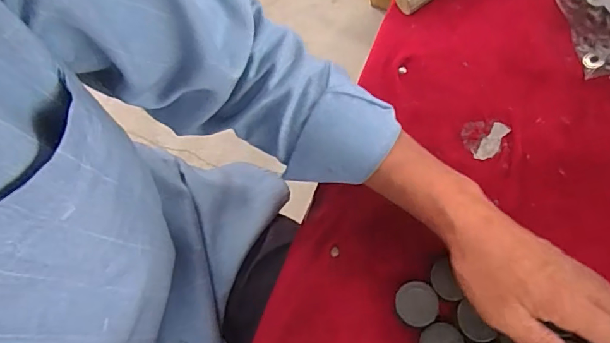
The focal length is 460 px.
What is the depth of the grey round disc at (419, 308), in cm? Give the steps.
Edges: (417, 280), (417, 329)
Real size ≈ 3.7 cm
Size in pixels = 329 − 280 = 49 px
Depth = focal length × real size ÷ size in pixels = 460 × 3.7 ÷ 49 = 34.7 cm
